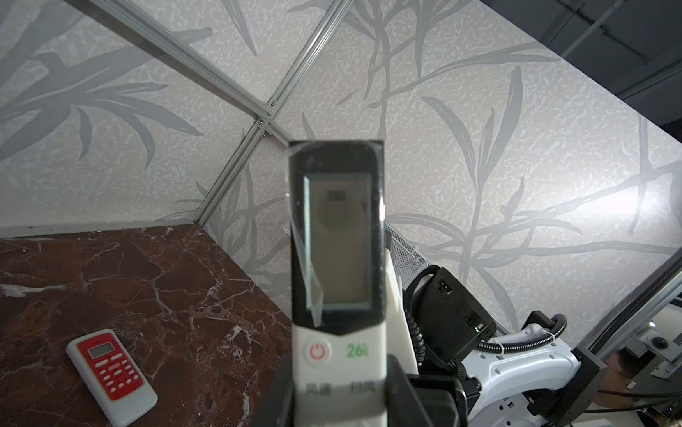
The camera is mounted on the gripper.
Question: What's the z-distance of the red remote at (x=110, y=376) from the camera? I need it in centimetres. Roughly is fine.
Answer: Close to 35 centimeters.

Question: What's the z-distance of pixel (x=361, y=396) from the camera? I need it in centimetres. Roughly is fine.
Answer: Close to 7 centimeters.

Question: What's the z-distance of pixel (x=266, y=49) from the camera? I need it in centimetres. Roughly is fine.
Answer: Close to 66 centimeters.

